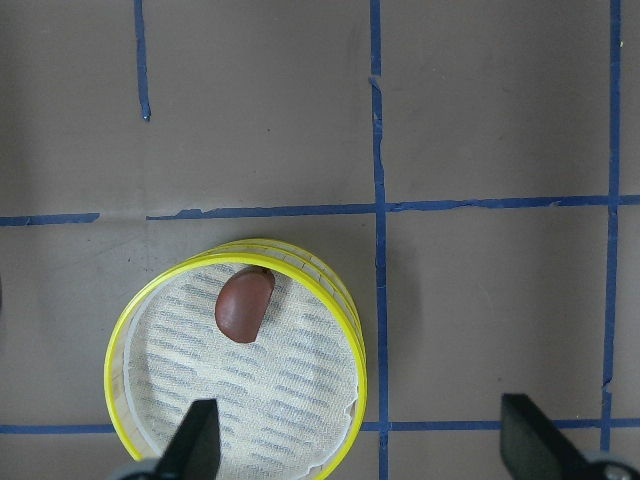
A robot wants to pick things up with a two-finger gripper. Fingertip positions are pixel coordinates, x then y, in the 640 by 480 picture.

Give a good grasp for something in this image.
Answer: [[211, 291], [279, 310]]

